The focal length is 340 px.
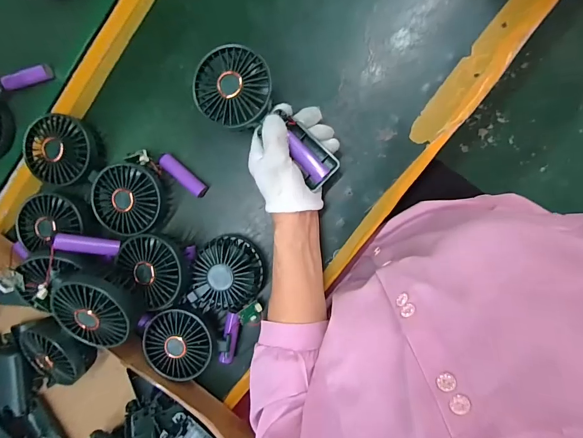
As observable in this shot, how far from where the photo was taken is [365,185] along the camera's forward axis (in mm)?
418

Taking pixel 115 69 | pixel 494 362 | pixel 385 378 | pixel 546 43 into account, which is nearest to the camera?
pixel 494 362

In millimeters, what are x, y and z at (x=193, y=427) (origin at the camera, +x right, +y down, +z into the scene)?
(-119, 254, 420)

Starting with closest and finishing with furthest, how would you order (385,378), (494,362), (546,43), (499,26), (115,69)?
(494,362) < (385,378) < (499,26) < (115,69) < (546,43)

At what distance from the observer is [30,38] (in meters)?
0.536

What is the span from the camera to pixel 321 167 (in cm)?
38.6

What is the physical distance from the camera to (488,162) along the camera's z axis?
3.457ft

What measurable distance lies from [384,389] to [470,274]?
0.373 ft

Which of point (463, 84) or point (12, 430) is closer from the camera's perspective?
point (463, 84)

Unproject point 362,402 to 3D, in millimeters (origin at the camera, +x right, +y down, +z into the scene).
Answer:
(57, 147, 276)

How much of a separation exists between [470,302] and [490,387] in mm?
61

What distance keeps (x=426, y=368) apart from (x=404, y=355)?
0.066 ft

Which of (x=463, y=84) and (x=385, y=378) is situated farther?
(x=463, y=84)

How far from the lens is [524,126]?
102.4cm

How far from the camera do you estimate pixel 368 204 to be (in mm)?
421

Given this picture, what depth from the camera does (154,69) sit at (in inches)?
17.16

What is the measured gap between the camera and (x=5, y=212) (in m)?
0.476

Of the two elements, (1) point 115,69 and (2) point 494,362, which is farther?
(1) point 115,69

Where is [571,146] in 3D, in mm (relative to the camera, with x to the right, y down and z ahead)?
(847, -219, 1042)

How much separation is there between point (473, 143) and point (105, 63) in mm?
1002

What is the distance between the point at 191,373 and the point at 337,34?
44.4cm

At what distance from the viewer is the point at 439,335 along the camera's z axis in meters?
0.257

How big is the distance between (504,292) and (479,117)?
95.8 cm
